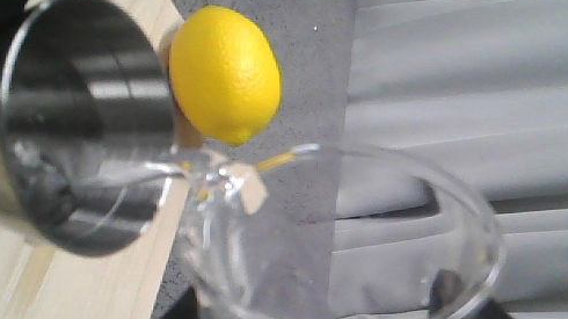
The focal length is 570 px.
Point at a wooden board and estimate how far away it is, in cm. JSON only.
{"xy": [48, 313], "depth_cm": 25.1}
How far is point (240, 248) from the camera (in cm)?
9.6
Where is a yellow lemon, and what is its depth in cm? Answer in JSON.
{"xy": [225, 73], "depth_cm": 32.3}
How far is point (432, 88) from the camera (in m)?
0.80
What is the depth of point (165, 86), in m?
0.12
